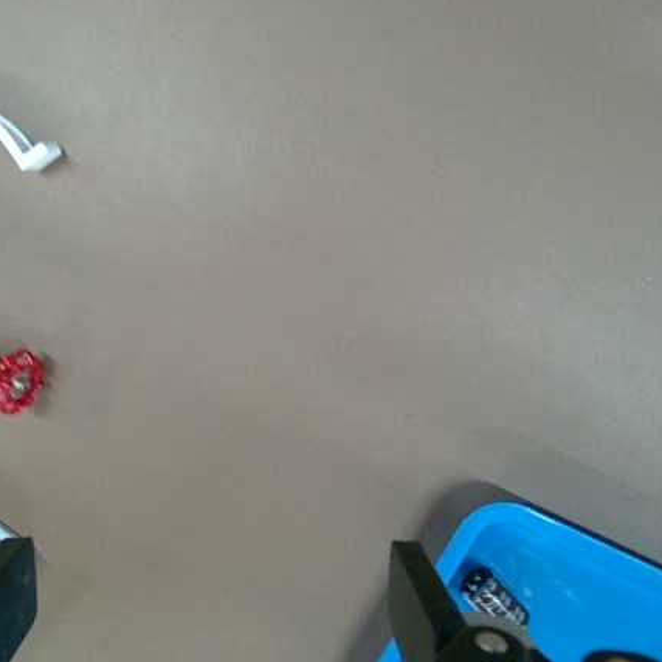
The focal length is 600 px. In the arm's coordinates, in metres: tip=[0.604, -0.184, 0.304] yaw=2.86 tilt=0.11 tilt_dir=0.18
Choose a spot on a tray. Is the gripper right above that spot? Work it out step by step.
Tray: at (616, 586)
Going straight down, the gripper lands at: (275, 371)
Offset right in the picture: about 0.263 m
Offset up in the picture: about -0.172 m
Picture right, in the arm's axes = (cos(yaw), sin(yaw)) = (cos(2.86), sin(2.86)) = (-0.961, 0.278)
Picture up, in the arm's axes = (-sin(yaw), cos(yaw)) = (-0.278, -0.961)
Move = offset right * picture right + offset up * picture up = 0.263 * (-0.961, 0.278) + (-0.172) * (-0.278, -0.961) = (-0.205, 0.238) m
Goal = tip + move = (0.604, -0.184) + (-0.205, 0.238) = (0.399, 0.054) m
Length of the move = sqrt((-0.205)^2 + 0.238^2) = 0.314 m
Lined up (within 0.02 m)? 0.314 >= 0.02, so no
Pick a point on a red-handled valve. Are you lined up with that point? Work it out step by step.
Red-handled valve: at (5, 380)
Going straight down, the gripper lands at: (275, 371)
Offset right in the picture: about -0.199 m
Offset up in the picture: about 0.002 m
Picture right, in the arm's axes = (cos(yaw), sin(yaw)) = (cos(2.86), sin(2.86)) = (-0.961, 0.278)
Picture up, in the arm's axes = (-sin(yaw), cos(yaw)) = (-0.278, -0.961)
Move = offset right * picture right + offset up * picture up = -0.199 * (-0.961, 0.278) + 0.002 * (-0.278, -0.961) = (0.191, -0.057) m
Goal = tip + move = (0.604, -0.184) + (0.191, -0.057) = (0.795, -0.241) m
Length of the move = sqrt(0.191^2 + (-0.057)^2) = 0.199 m
Lined up (within 0.02 m)? 0.199 >= 0.02, so no
